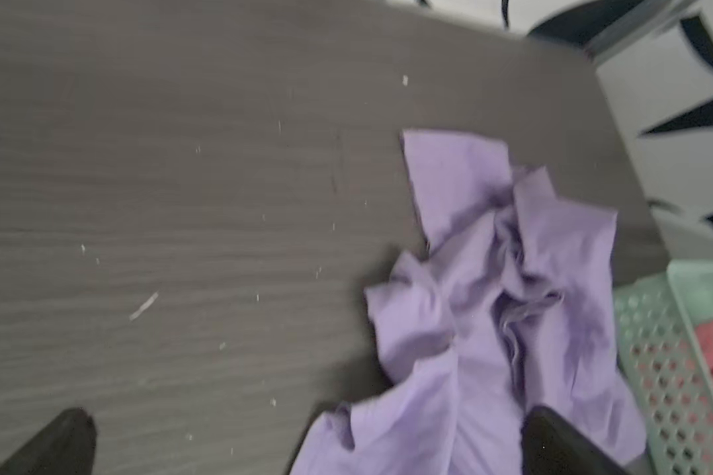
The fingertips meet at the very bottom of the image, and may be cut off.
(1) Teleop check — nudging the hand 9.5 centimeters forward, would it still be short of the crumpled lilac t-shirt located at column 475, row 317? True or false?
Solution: true
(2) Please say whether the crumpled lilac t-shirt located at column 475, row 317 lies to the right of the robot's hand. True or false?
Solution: true
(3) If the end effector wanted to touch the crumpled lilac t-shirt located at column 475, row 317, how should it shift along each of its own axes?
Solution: 15.5 centimeters to the right, 18.2 centimeters down, 23.3 centimeters forward
